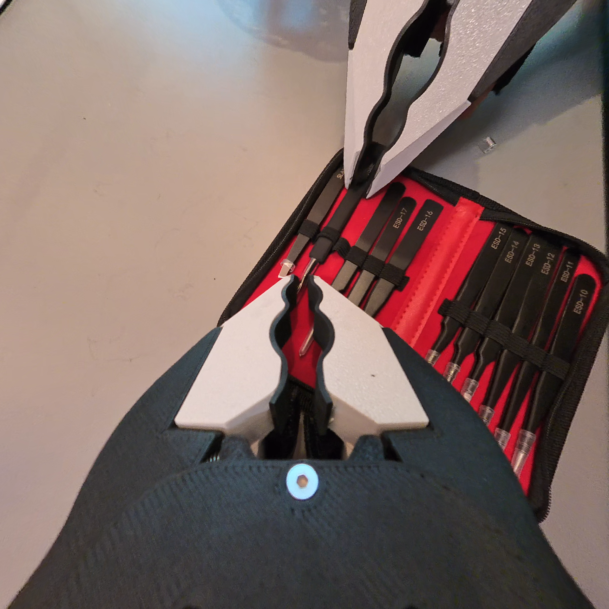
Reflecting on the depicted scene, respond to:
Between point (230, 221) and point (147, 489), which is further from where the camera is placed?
point (230, 221)

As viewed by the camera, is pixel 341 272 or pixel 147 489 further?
pixel 341 272

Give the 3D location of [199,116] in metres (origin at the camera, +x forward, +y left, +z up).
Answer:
(0.191, 0.078, 0.141)

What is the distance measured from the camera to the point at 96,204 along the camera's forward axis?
0.174 meters

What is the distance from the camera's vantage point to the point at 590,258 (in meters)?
0.152

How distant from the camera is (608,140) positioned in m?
0.177

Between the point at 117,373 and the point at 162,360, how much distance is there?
26 mm

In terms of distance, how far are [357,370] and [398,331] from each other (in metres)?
0.076

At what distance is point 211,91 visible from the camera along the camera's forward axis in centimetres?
19.7

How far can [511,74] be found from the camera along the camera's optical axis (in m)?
0.126

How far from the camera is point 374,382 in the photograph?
0.242ft

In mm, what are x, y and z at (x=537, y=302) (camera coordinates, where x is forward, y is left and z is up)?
(145, -132, 1)

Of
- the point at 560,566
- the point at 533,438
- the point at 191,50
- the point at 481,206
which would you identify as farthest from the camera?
the point at 191,50

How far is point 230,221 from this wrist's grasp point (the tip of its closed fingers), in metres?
0.066

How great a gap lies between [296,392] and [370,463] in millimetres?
93

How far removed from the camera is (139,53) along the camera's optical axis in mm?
207

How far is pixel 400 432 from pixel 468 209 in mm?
156

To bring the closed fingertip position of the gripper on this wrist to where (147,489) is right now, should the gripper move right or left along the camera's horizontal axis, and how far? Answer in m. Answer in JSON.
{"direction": "left", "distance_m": 0.032}

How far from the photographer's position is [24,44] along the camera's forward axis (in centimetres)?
21.2

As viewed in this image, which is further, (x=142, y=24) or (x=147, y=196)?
(x=142, y=24)

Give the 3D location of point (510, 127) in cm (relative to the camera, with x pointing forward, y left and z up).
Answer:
(18.3, -14.8, 12.7)

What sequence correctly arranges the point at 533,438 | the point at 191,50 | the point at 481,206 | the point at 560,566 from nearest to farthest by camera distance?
the point at 560,566
the point at 533,438
the point at 481,206
the point at 191,50

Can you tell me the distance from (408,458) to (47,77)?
0.344 m

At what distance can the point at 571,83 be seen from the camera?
191 millimetres

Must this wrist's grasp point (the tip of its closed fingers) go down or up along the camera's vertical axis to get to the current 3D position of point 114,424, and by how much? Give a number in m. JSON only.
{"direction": "down", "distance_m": 0.081}

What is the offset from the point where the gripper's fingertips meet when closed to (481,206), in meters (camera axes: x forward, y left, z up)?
(0.009, -0.111, 0.046)

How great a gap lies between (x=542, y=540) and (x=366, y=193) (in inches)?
6.35
